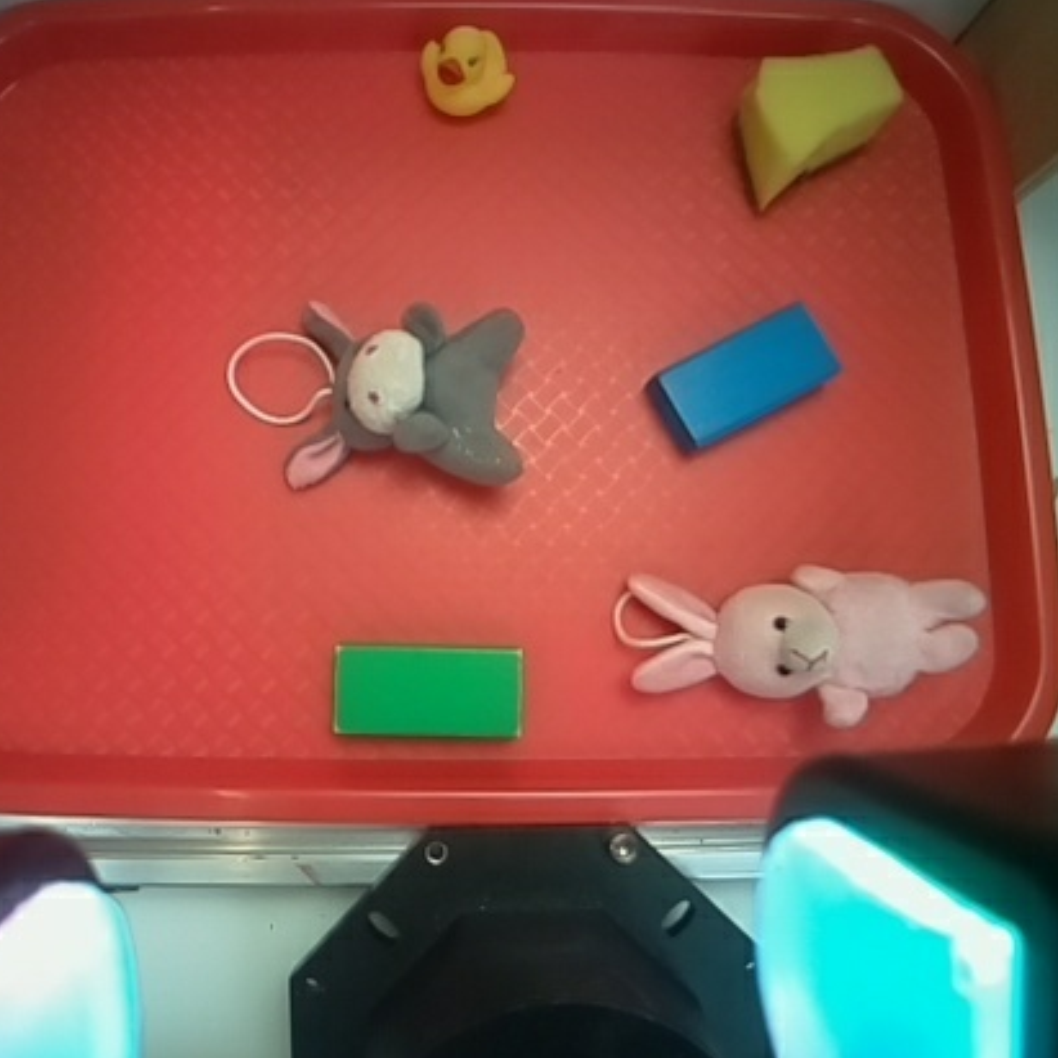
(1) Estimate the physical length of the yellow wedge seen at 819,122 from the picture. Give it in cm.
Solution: About 6.1 centimetres.
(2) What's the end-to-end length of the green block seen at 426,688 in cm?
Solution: About 6.0 centimetres.
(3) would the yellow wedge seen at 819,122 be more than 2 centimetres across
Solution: Yes.
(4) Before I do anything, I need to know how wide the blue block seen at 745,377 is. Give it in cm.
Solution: About 3.1 centimetres.
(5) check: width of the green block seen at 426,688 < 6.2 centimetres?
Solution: Yes.
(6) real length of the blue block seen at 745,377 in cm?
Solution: About 6.4 centimetres.
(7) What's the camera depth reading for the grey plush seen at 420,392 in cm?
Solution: About 27.1 centimetres.
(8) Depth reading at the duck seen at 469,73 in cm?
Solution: About 30.5 centimetres.
